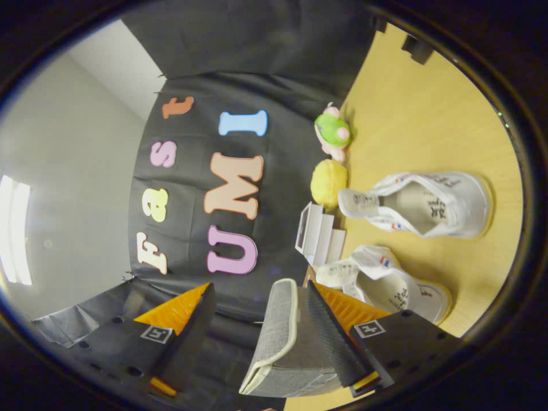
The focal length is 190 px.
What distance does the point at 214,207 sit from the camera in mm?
1009

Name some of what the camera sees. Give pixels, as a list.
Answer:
- worktop (422, 125)

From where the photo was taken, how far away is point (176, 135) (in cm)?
103.3

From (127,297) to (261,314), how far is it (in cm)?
92.2

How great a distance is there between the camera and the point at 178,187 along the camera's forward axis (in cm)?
102.9

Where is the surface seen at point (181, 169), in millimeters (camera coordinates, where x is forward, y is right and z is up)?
(1030, -559, 257)

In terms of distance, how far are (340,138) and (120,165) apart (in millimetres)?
1721

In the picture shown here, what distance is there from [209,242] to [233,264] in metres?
0.20

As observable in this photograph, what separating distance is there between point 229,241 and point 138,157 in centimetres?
97.6

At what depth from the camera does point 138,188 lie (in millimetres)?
1070

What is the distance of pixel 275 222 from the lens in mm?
987

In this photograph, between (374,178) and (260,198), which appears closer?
(374,178)

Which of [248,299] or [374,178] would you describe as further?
[248,299]

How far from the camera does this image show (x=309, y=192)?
38.39 inches

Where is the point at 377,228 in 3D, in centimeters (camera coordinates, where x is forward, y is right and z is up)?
(34.9, 21.9, -5.3)

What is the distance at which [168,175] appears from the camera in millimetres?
1042

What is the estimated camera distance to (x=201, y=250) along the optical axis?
1010 millimetres

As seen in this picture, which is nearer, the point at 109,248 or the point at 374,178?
the point at 374,178
